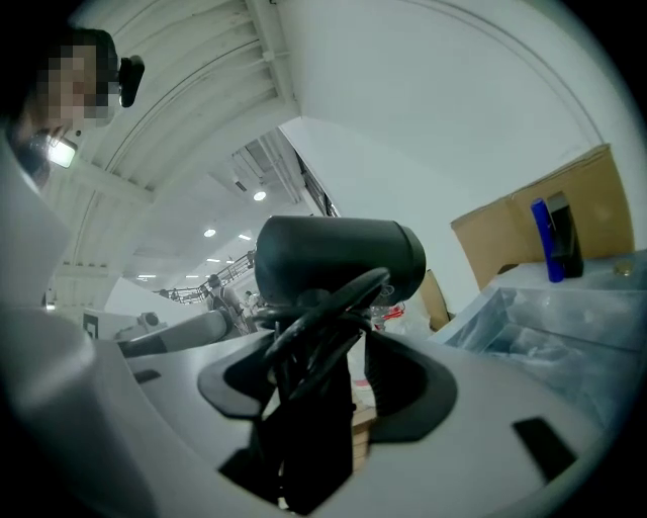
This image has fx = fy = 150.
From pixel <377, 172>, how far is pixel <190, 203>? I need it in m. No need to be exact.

approx 5.97 m

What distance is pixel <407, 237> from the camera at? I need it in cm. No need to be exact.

Its depth is about 11 cm.

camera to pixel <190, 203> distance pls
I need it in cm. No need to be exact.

407 cm, roughly.

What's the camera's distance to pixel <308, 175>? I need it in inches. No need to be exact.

Depth: 183 in.

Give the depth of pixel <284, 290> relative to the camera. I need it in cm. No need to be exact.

Somewhere near 11 cm.

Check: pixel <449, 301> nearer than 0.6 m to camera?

no

